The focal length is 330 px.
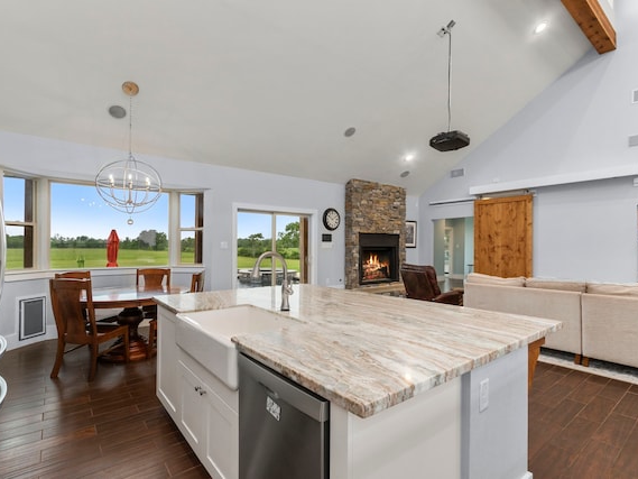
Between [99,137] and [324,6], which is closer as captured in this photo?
[324,6]

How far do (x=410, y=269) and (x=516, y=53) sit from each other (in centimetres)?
379

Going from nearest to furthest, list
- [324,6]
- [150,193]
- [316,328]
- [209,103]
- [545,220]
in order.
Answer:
1. [316,328]
2. [324,6]
3. [209,103]
4. [150,193]
5. [545,220]

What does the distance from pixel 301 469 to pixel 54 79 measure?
14.1 feet

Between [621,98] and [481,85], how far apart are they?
7.63ft

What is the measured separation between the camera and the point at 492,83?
572 cm

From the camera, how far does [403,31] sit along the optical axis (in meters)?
4.17

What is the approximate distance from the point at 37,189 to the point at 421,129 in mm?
6169

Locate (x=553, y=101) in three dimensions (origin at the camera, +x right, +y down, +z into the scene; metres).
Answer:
(4.41, -2.60, 6.38)

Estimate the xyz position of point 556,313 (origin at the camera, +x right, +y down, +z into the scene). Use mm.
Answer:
(2602, 811, 3713)

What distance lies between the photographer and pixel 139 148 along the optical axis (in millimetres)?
4667

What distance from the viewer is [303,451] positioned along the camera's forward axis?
105 centimetres

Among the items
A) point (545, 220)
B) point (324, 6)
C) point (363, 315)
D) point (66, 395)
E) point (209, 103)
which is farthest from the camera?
point (545, 220)

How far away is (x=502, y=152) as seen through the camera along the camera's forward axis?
7.06m

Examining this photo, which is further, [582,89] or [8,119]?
[582,89]

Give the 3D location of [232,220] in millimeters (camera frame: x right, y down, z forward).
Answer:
(-1491, -329, 5653)

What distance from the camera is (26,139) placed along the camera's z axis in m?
3.94

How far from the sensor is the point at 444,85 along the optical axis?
537 cm

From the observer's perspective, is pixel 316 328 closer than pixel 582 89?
Yes

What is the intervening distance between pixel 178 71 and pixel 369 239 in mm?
5010

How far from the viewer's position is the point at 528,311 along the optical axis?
12.8 ft

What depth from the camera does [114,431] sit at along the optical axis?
89.1 inches

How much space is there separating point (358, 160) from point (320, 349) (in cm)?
571
